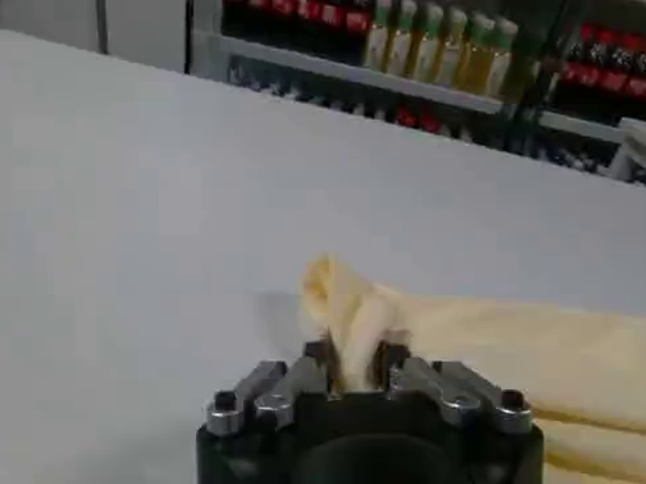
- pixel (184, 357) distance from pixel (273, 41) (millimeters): 1193
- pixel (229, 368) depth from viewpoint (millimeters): 232
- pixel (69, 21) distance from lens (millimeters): 1882
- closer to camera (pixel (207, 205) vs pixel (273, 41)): pixel (207, 205)
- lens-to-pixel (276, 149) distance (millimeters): 461
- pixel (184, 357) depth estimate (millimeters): 232
